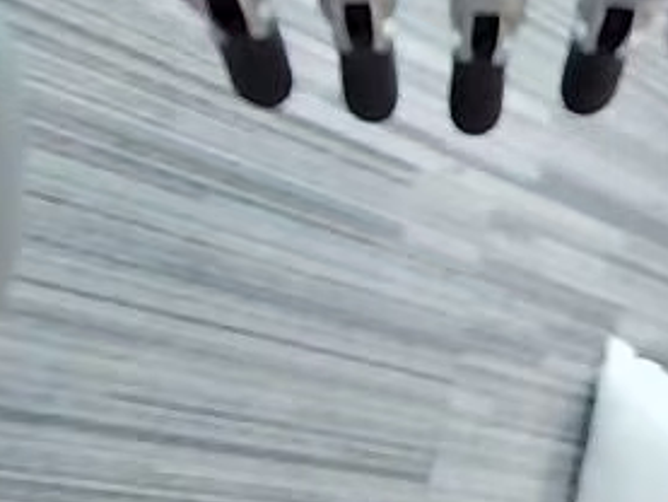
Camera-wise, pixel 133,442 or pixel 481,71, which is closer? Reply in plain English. Pixel 481,71 is closest.
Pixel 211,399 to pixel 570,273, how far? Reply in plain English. Roughly 39.4 centimeters in a straight line.
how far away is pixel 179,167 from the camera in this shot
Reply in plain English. About 61.3 centimeters.
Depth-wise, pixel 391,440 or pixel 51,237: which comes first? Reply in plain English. Pretty sure it's pixel 51,237.
